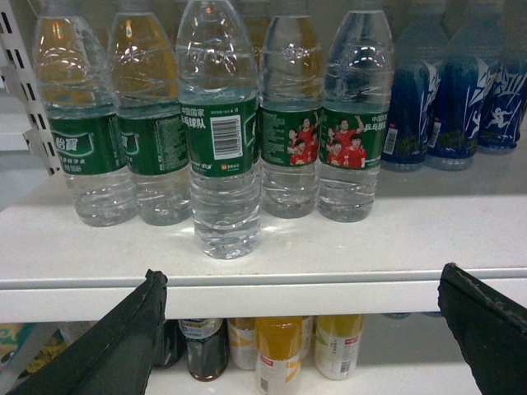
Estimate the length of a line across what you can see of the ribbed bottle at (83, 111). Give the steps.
Physical span ≈ 5.7 cm
Endpoints: (48, 119), (113, 105)
Apparent span = √((113 - 48)² + (119 - 105)²) = 66 px
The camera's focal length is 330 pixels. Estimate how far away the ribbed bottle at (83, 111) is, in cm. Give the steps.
Depth = focal length × physical span / apparent span = 330 × 5.7 / 66 = 28.5 cm
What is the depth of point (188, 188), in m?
0.343
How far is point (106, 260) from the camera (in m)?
0.297
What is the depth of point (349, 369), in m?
0.488
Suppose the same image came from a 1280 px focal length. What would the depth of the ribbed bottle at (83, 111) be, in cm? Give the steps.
Depth = focal length × physical span / apparent span = 1280 × 5.7 / 66 = 110.5 cm
